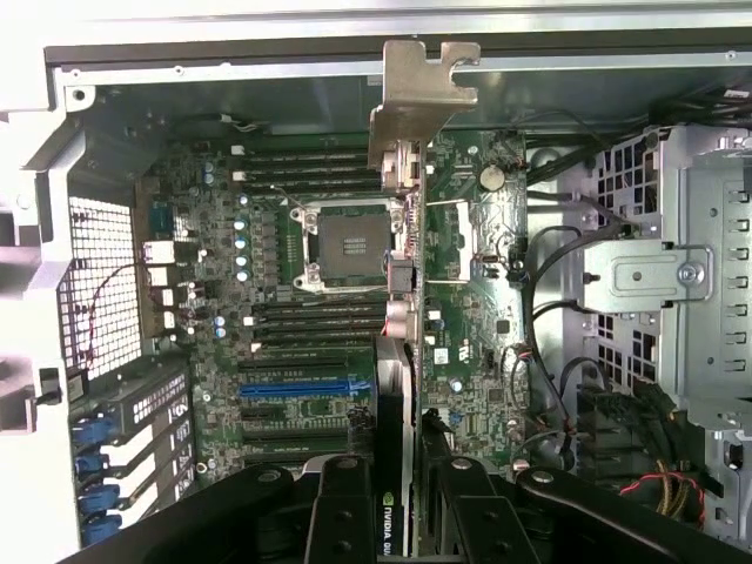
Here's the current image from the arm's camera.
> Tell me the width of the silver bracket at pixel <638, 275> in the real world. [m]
0.05
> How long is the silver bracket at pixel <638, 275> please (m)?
0.09
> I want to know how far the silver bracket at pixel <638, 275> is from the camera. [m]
0.31
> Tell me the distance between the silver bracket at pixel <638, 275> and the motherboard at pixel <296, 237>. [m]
0.25
